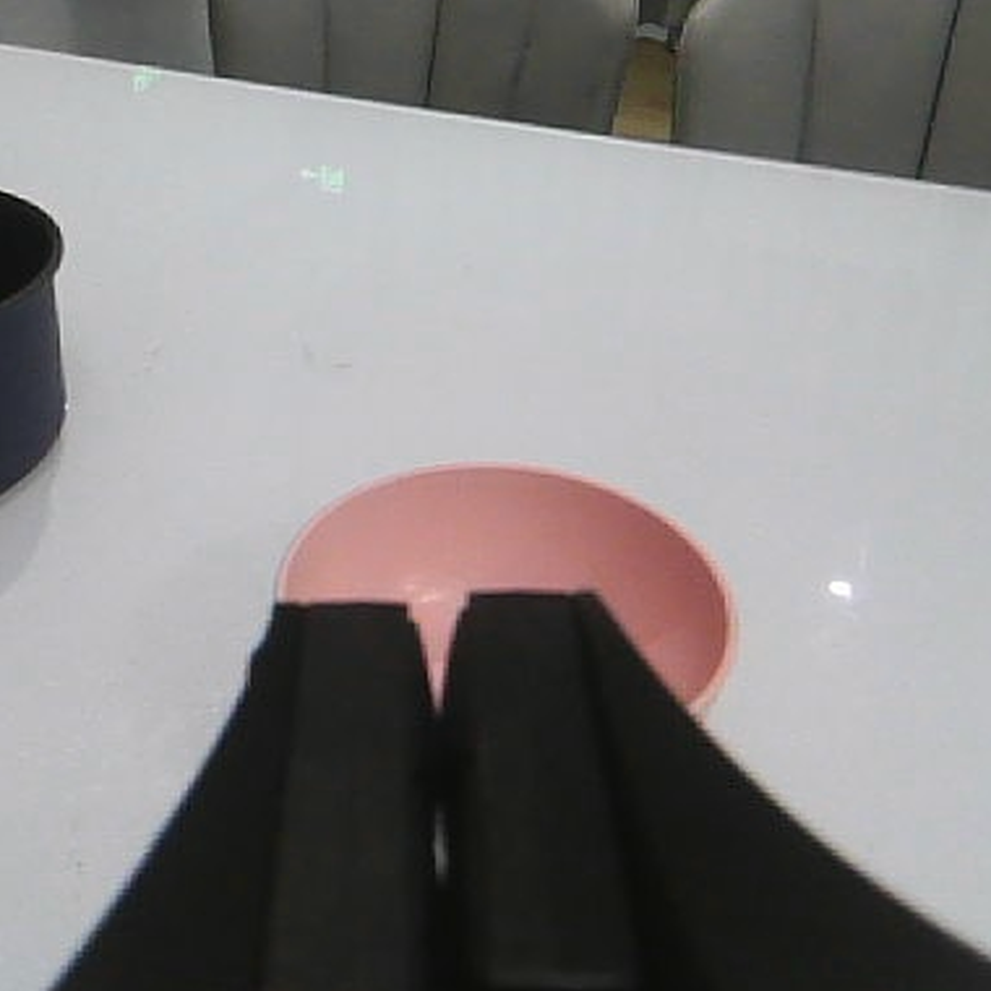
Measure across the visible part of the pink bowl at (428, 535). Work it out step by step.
True size ≈ 13.2 cm
Edges: (283, 563), (728, 595)
Apparent size = √((728 - 283)² + (595 - 563)²) = 446 px
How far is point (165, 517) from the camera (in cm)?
49.9
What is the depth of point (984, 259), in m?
0.753
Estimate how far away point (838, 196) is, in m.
0.835
